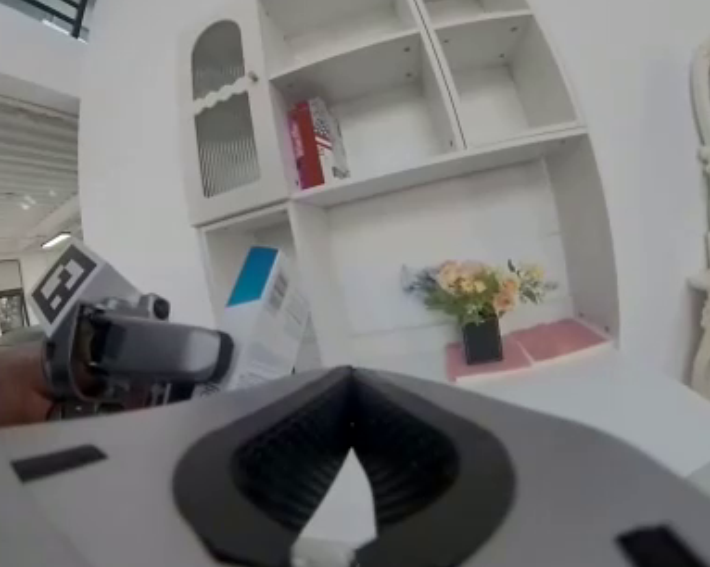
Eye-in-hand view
Prompt: Guess how far the red book at 317,141 is from the lens. No need to be exact.
Response: 643 mm

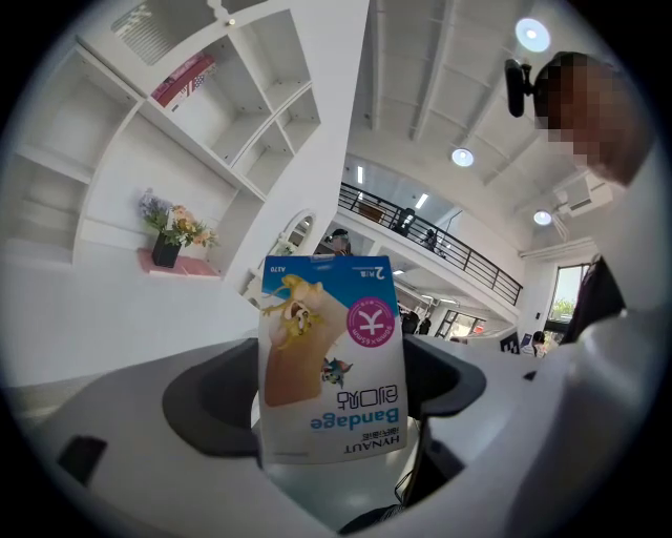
Prompt: Guess how far the box at 330,357 is from the lens. No need to be exact.
Response: 85 mm

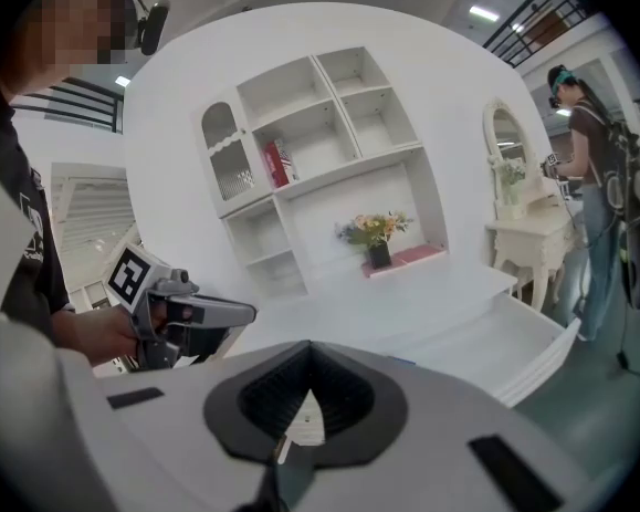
Prompt: Guess how far the spot at pixel 179,252 is from the lens. No need to be exact.
Response: 1065 mm

